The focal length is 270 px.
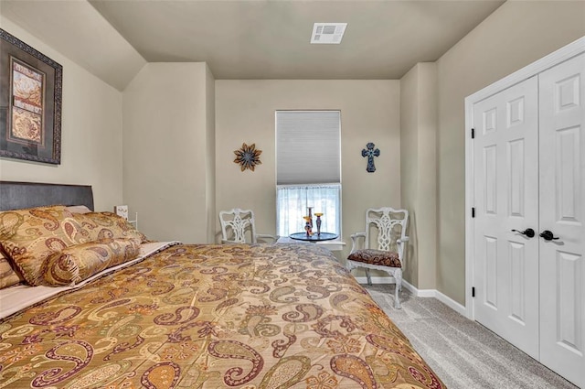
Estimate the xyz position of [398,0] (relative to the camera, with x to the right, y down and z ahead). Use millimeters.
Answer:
(888, -1630, 2262)

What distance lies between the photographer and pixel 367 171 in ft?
12.9

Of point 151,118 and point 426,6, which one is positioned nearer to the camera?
point 426,6

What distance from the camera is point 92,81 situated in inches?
111

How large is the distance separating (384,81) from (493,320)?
126 inches

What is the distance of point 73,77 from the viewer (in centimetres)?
255

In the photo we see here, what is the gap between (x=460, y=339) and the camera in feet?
7.85

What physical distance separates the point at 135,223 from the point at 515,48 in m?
4.25

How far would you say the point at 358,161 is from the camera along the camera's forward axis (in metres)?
3.93

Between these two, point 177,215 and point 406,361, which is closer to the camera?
point 406,361

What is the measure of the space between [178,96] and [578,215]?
3886 mm

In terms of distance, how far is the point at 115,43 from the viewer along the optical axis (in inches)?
108

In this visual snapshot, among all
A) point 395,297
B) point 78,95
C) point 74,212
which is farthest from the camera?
point 395,297

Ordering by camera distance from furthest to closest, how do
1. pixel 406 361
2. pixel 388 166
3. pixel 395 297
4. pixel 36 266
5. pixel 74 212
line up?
pixel 388 166
pixel 395 297
pixel 74 212
pixel 36 266
pixel 406 361

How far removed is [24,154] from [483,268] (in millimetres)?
4068

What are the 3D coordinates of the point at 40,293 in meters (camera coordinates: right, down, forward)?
(-1.12, 0.44, 1.19)

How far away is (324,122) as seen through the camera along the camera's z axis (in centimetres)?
395

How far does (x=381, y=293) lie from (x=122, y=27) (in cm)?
412

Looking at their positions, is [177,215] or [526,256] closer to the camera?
[526,256]

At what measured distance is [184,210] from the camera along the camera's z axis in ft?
10.9

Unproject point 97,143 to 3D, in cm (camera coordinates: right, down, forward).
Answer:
(-210, -55, 289)

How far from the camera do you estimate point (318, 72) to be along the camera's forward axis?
3.63 meters

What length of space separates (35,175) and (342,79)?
3593 mm
